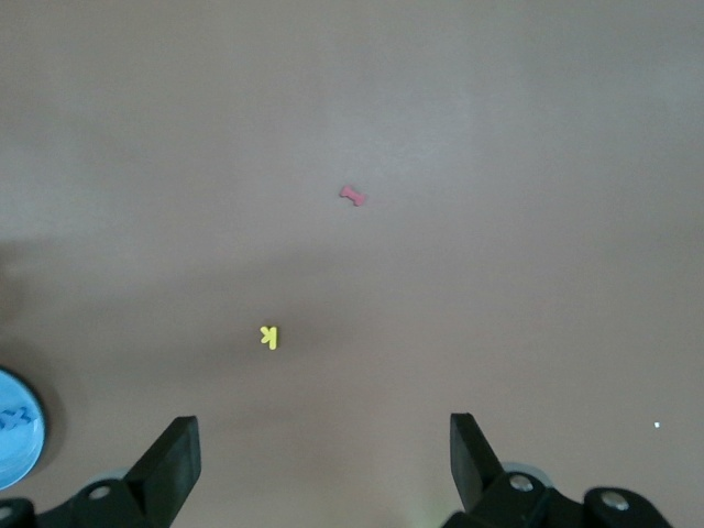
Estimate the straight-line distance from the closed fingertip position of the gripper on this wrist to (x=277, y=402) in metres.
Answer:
0.509

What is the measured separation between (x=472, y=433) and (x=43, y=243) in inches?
26.17

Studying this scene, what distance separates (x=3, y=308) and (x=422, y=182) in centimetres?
62.3

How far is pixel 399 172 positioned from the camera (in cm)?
59.9

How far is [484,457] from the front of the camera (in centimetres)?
11.7

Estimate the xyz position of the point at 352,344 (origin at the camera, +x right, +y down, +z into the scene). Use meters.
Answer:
(-0.003, 0.117, 0.632)

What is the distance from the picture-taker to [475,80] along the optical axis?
0.585 metres

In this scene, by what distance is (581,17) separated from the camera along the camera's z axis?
57.9 cm

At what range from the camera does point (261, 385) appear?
2.083 ft

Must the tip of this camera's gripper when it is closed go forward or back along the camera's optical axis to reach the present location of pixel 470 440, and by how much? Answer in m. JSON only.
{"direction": "back", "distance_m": 0.037}

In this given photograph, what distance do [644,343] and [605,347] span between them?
2.43 inches

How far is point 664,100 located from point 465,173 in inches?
11.90

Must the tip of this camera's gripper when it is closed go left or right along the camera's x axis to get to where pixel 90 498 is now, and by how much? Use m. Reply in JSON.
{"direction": "left", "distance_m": 0.052}

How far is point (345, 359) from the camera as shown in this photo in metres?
0.635

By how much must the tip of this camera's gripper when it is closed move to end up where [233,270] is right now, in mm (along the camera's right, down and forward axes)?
(-162, -54, 444)

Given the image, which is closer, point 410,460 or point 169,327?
point 169,327

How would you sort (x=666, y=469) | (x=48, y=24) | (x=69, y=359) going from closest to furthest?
(x=48, y=24) < (x=69, y=359) < (x=666, y=469)

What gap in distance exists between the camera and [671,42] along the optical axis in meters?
0.589

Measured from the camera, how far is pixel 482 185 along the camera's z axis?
1.990 ft

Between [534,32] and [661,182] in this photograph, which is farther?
[661,182]

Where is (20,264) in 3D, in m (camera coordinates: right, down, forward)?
(-0.471, -0.002, 0.593)

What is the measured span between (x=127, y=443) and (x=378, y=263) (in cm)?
46.8

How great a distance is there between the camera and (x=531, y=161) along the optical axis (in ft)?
1.983

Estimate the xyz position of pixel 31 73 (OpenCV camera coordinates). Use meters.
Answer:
(-0.427, -0.255, 0.558)

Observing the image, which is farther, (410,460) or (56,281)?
(410,460)

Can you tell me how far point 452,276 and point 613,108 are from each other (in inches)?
12.94

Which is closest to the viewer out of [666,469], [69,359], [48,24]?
[48,24]
